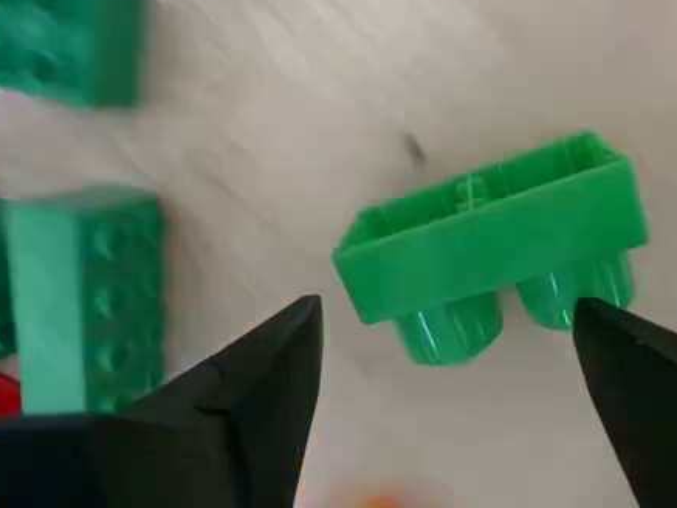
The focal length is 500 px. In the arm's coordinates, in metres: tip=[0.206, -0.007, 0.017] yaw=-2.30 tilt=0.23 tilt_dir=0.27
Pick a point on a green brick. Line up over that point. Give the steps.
Green brick: at (496, 267)
Going straight down, the gripper lands at: (456, 310)
Offset right in the image ≈ 0.008 m
Offset up in the image ≈ 0.011 m
Image right, in the arm's axes = (cos(yaw), sin(yaw)) = (cos(-2.30), sin(-2.30)) = (-0.666, -0.746)
Image up, in the arm's axes = (-sin(yaw), cos(yaw)) = (0.746, -0.666)
Move = offset right * image right + offset up * image up = 0.008 * (-0.666, -0.746) + 0.011 * (0.746, -0.666) = (0.003, -0.013) m
Target = tip + move = (0.206, -0.007) + (0.003, -0.013) = (0.209, -0.020) m
Length of the move = sqrt(0.003^2 + (-0.013)^2) = 0.013 m
Already lined up (within 0.02 m)? 0.013 < 0.02, so yes
